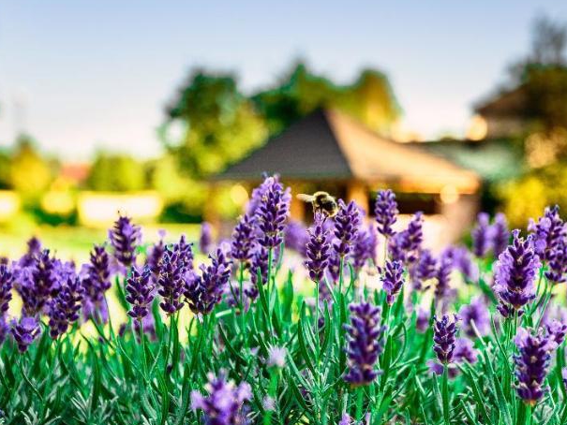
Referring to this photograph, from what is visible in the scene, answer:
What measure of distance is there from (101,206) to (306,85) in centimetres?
1531

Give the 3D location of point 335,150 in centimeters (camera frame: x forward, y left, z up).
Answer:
(2368, -177, 206)

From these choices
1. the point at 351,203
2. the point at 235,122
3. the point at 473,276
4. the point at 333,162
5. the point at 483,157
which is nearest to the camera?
the point at 351,203

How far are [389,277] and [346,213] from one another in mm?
208

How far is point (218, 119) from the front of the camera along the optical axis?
3729cm

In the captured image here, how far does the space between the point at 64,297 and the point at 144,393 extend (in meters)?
0.33

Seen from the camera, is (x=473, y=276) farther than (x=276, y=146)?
No

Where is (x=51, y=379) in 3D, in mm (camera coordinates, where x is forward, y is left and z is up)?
(2048, 618, -454)

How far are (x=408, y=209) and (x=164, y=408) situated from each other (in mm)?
18716

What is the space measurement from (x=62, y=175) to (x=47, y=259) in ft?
192

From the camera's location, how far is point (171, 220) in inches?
1676

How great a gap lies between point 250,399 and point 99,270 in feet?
2.04

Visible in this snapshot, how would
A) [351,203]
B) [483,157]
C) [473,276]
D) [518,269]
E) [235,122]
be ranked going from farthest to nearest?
[235,122] > [483,157] > [473,276] > [351,203] > [518,269]

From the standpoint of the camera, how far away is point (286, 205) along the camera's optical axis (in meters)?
1.87

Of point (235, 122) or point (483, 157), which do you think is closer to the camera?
point (483, 157)

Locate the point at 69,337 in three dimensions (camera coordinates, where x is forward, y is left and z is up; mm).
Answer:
(2097, 583, -349)

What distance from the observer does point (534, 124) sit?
2326cm

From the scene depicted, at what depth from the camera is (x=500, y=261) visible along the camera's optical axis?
5.26ft

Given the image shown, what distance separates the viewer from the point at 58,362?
2.04 meters

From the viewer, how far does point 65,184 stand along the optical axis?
47.4 m

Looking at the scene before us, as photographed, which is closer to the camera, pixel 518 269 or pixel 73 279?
pixel 518 269

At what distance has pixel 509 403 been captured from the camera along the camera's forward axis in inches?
61.9

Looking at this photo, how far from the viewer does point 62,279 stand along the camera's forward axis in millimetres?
1947
